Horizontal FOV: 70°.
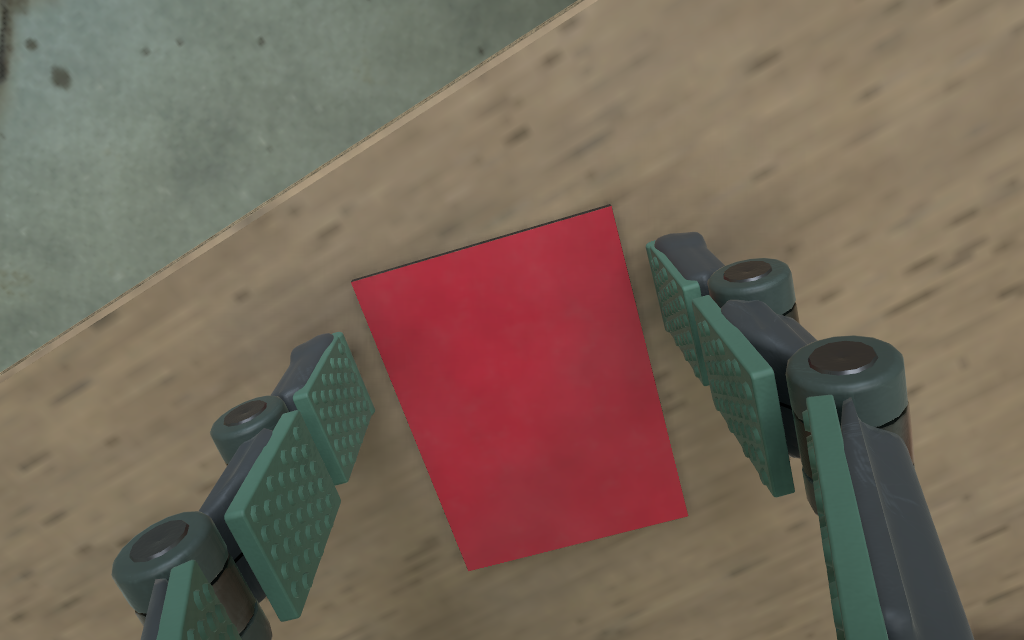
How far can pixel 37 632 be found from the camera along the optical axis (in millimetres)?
236

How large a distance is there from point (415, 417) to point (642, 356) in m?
0.066

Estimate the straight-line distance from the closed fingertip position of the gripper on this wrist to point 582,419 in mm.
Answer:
47

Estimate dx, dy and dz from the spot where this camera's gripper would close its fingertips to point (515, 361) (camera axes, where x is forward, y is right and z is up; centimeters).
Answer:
(3.0, 0.2, -0.2)

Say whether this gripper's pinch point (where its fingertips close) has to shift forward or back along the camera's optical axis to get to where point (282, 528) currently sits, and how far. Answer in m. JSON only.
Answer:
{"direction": "back", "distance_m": 0.042}

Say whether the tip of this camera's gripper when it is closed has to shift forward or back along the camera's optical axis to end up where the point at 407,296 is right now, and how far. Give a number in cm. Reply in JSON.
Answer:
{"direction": "forward", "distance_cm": 2.2}

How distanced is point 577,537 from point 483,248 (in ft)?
0.316

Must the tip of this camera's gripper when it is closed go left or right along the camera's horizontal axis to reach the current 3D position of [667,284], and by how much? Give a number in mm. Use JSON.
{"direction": "right", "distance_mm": 37}

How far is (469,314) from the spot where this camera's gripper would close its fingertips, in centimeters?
2.9

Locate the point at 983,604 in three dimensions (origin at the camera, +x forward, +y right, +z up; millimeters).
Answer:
(240, 155, -94)

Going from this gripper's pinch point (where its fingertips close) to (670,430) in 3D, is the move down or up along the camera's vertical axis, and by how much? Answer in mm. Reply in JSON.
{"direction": "down", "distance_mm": 23}

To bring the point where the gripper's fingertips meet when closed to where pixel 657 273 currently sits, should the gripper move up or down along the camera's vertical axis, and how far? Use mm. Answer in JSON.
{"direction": "up", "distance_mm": 21}

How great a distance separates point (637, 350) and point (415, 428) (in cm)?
6.6

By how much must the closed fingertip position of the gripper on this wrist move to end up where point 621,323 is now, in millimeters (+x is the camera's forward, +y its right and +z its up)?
(27, 31, 9)

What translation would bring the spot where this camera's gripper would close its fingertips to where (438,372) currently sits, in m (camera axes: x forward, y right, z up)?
(0.031, -0.019, -0.005)

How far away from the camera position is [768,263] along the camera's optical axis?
14.3 centimetres

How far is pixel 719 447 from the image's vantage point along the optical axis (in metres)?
0.215

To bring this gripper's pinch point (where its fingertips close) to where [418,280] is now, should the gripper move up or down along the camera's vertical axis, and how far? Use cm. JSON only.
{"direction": "up", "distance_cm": 2.0}

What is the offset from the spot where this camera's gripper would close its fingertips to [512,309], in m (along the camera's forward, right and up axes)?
(0.024, 0.002, 0.012)

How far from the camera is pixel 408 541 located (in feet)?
0.740
